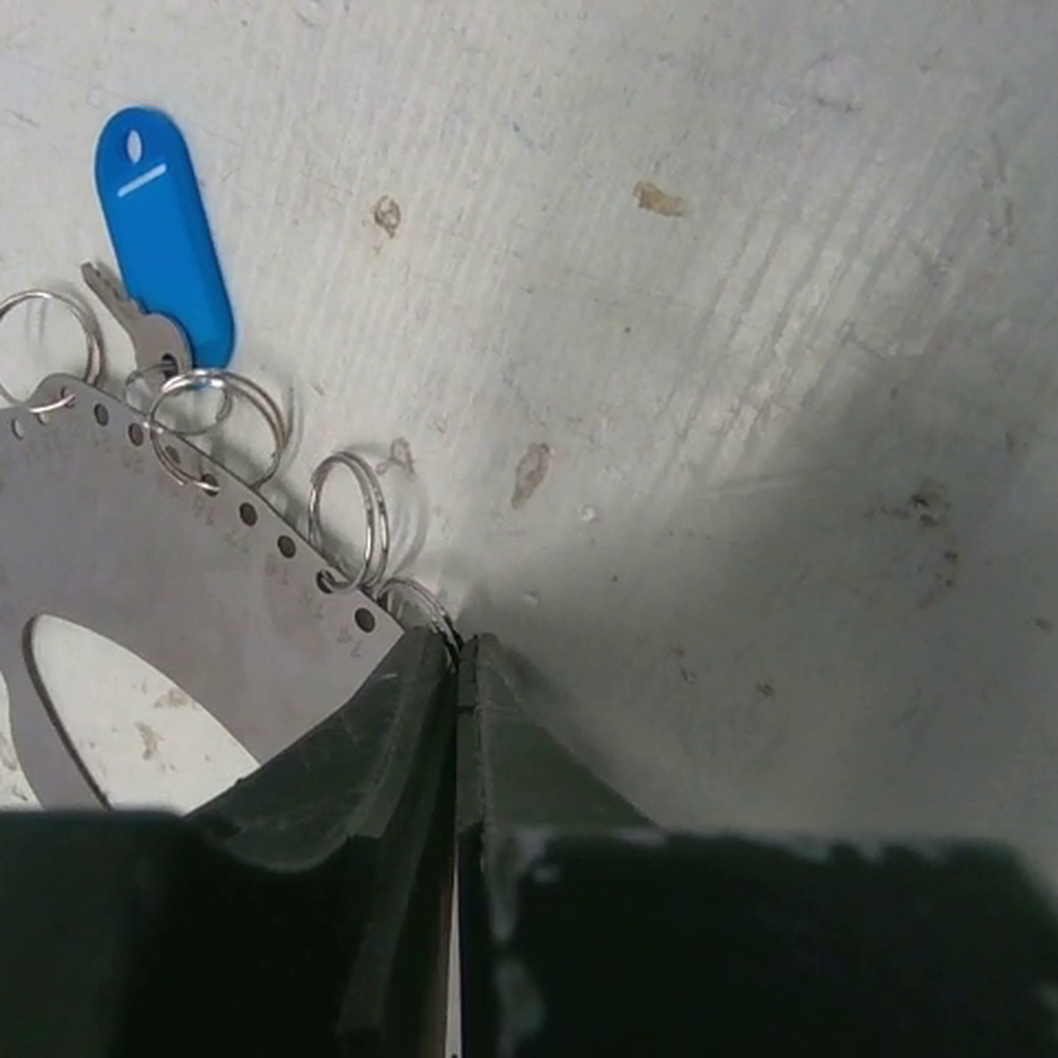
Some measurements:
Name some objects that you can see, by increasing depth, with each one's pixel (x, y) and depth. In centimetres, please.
1. blue plastic key tag: [155, 217]; 16.5 cm
2. silver metal key: [155, 338]; 17.1 cm

